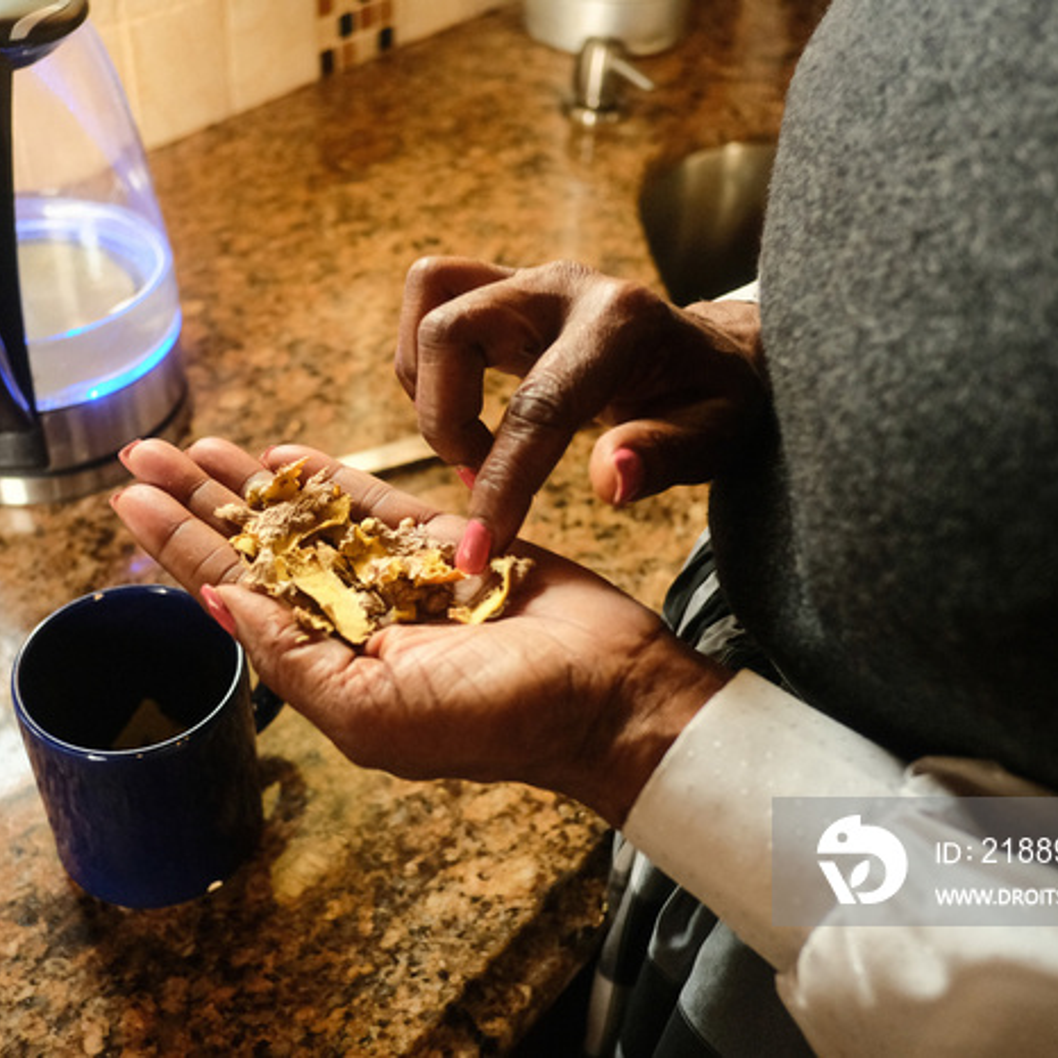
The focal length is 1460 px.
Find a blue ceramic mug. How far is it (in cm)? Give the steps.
Location: (141, 743)
Opposite edges: (107, 589), (175, 902)
Size in pixels = √((175 - 107)² + (902 - 589)²) = 320 px
True size ≈ 11.7 cm
Distance = focal length × true size / size in pixels = 1460 × 11.7 / 320 = 53.4 cm
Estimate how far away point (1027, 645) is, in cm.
39.3
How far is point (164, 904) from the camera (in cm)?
54.8
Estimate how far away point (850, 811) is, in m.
0.455
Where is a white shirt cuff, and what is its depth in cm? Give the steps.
Location: (739, 800)
Opposite edges: (691, 891), (804, 704)
Size in pixels = √((804 - 691)² + (891 - 704)²) = 218 px
True size ≈ 7.0 cm
Distance = focal length × true size / size in pixels = 1460 × 7.0 / 218 = 46.9 cm
